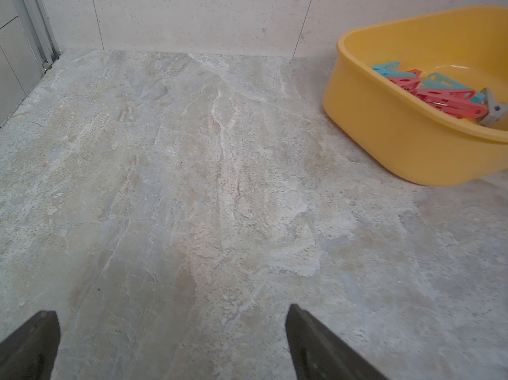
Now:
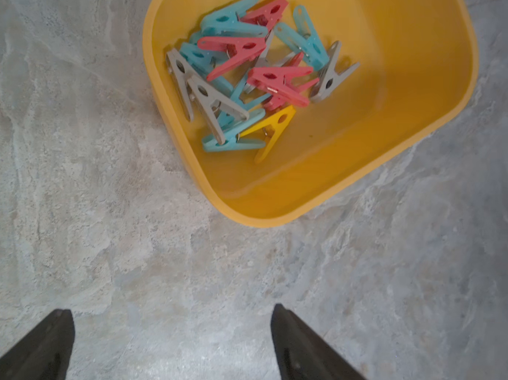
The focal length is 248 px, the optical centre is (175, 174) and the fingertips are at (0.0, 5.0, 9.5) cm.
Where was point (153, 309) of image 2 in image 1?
[377, 287]
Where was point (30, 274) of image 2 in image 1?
[231, 221]
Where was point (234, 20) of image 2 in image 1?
[391, 69]
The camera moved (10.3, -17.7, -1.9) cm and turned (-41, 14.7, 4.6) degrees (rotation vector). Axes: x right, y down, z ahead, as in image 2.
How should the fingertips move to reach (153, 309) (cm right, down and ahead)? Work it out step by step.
Same point in image 1: (377, 287)
Lens distortion: small
With the camera's turn undone = (377, 287) rotated by (41, -14.7, -4.6) degrees = (283, 85)
Disparity in y = 85 − 309 = -224 px
Pixels from centre = 85 − 174 = -89 px
Depth = (focal length × move down − pixels from centre × move ahead) / disparity = (248 × (-17.7) − (-89) × (-1.9)) / (-224) = (-4389.6 − 169.1) / (-224) = -4558.7 / (-224) = 20.4 cm
Right of the camera ≈ -1.8 cm
Down from the camera ≈ 10.4 cm
From the fingertips = (right, down, depth) − fingertips = (-1.8, 10.4, 20.4) − (0.0, 5.0, 9.5) = (-1.8, 5.4, 10.9) cm
Between the fingers? no
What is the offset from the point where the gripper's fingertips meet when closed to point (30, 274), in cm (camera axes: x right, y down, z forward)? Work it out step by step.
Same point in image 1: (231, 221)
Lens distortion: small
With the camera's turn undone = (231, 221) rotated by (41, -14.7, -4.6) degrees = (163, 27)
Disparity in y = 27 − 274 = -247 px
Pixels from centre = 27 − 174 = -147 px
Depth = (focal length × move down − pixels from centre × move ahead) / disparity = (248 × (-17.7) − (-147) × (-1.9)) / (-247) = (-4389.6 − 279.3) / (-247) = -4668.9 / (-247) = 18.9 cm
Right of the camera ≈ -11.0 cm
Down from the camera ≈ 7.1 cm
From the fingertips = (right, down, depth) − fingertips = (-11.0, 7.1, 18.9) − (0.0, 5.0, 9.5) = (-11.0, 2.1, 9.4) cm
Between the fingers? no
